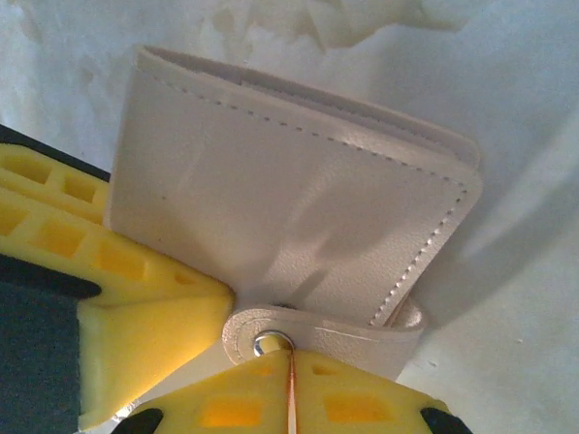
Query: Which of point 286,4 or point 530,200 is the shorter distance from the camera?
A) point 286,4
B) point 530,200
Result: B
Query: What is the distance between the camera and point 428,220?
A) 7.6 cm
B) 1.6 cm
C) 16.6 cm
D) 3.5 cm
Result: A
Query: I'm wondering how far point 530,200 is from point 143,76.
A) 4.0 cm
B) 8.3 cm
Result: B
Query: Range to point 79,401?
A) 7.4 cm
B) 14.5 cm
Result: A
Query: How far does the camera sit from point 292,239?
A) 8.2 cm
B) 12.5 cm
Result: A
